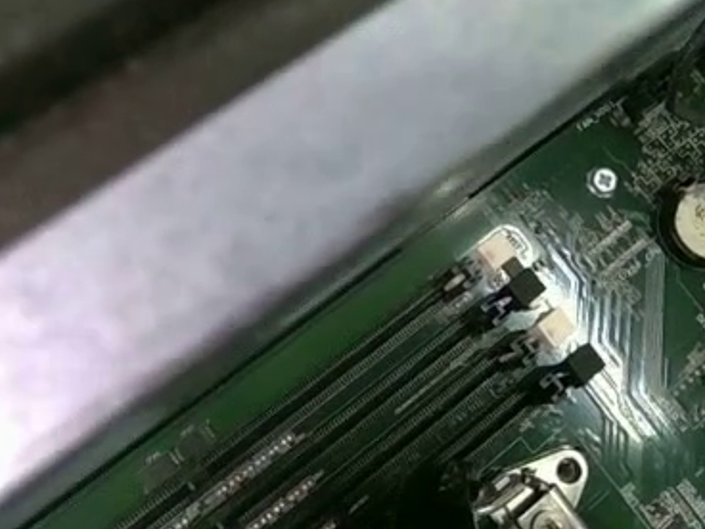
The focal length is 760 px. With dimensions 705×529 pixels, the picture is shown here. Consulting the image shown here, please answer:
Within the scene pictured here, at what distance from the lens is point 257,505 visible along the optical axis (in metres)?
0.167

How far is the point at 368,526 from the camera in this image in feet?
0.554

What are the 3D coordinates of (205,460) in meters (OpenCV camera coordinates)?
(-0.031, 0.042, 0.168)

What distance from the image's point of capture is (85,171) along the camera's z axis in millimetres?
26

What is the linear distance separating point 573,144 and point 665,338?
0.053 m

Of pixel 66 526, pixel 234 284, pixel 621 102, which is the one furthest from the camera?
pixel 621 102

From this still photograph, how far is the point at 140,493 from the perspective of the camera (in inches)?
6.52

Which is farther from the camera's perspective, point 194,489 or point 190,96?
point 194,489

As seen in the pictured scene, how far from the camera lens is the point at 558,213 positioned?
18.7 centimetres

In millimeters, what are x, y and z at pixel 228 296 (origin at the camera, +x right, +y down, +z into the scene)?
(-4, 1, 26)

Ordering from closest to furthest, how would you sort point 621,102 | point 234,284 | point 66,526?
point 234,284, point 66,526, point 621,102

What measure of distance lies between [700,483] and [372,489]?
7.8 cm

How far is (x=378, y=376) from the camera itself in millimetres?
174

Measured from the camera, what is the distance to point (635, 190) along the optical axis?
0.190 m

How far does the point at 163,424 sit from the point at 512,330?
0.080 metres

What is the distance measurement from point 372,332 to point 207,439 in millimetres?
43

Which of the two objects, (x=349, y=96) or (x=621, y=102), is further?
(x=621, y=102)

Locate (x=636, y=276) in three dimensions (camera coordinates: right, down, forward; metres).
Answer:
(0.071, 0.003, 0.186)

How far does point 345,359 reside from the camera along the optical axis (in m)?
0.173

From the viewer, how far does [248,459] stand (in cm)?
16.9

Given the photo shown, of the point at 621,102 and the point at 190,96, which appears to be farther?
the point at 621,102

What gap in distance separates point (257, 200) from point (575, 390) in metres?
0.166

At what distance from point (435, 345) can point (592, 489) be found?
49mm
